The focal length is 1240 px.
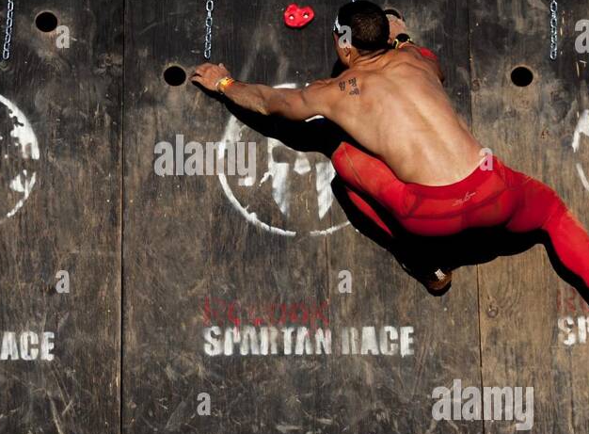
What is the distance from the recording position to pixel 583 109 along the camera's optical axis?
7508mm

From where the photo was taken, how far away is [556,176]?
7.42 meters

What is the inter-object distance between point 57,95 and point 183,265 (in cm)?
126

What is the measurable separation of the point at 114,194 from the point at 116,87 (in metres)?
0.64

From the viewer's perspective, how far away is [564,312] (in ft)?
24.1

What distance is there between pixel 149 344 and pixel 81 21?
1.97m

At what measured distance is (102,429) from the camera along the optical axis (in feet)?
23.1

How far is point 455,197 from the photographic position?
666 cm

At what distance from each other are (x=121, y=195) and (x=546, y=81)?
2615mm

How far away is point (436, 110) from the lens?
21.8 feet

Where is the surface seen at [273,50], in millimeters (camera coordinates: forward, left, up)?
(7414, 127, 996)

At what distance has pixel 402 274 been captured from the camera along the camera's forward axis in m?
7.29

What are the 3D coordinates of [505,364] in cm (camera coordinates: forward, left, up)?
(728, -122, -85)

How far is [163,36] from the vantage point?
290 inches

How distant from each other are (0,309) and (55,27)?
67.1 inches

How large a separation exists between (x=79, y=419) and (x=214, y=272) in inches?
45.1

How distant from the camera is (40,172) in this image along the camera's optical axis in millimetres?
7198

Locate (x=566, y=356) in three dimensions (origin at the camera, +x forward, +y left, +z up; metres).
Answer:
(7.32, -1.57, -0.81)
